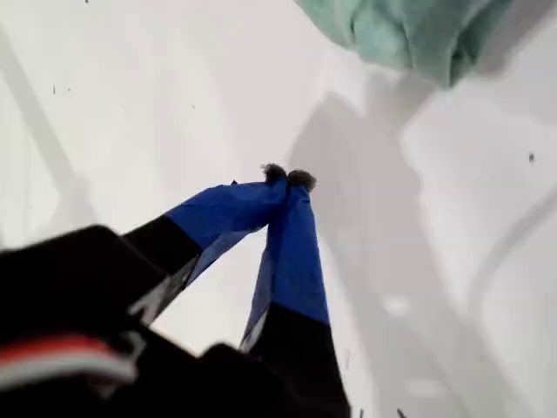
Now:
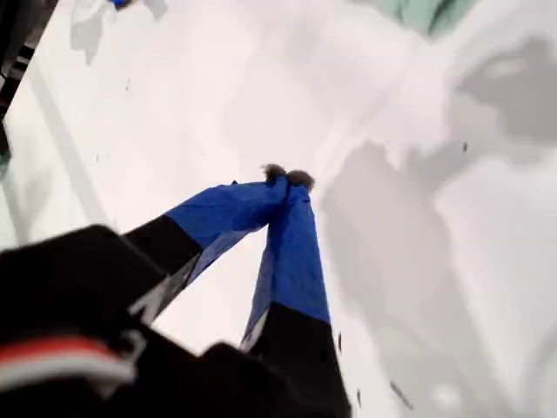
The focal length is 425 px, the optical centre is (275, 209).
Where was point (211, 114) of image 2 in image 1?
[200, 86]
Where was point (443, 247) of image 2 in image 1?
[472, 293]
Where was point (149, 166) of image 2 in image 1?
[120, 132]
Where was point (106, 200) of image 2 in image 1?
[67, 162]
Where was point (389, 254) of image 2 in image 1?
[408, 286]
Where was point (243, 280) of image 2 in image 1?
[237, 280]
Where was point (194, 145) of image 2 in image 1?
[179, 120]
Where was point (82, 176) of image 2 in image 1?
[34, 127]
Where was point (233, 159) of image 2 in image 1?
[229, 147]
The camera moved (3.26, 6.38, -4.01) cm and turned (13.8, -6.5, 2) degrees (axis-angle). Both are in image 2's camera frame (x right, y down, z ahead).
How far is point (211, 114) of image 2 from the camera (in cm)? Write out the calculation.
Same point in image 1: (200, 86)
Lens distortion: small
Corrected for the turn = (200, 86) rotated by (-13.8, 6.5, -2) degrees = (249, 194)
Disparity in y = 194 - 114 = 80 px
Pixels from centre = 194 - 209 = -15 px
Depth = (focal length * move down - pixels from centre * move ahead) / disparity = (425 * 6.38 - (-15) * (-4.01)) / 80 = (2711.5 - 60.15) / 80 = 2651.35 / 80 = 33.1 cm
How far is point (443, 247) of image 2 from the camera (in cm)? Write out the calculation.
Same point in image 1: (472, 293)
Lens distortion: small
Corrected for the turn = (472, 293) rotated by (-13.8, 6.5, -2) degrees = (560, 408)
Disparity in y = 408 - 247 = 161 px
Pixels from centre = 408 - 209 = 199 px
Depth = (focal length * move down - pixels from centre * move ahead) / disparity = (425 * 6.38 - 199 * (-4.01)) / 161 = (2711.5 - (-797.99)) / 161 = 3509.49 / 161 = 21.8 cm
